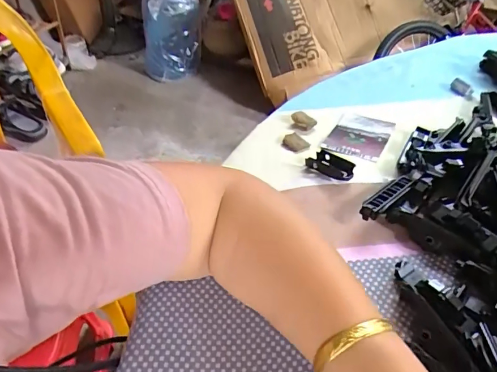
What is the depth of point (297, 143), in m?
0.445
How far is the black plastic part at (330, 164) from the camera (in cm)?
40.7
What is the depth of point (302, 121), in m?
0.472
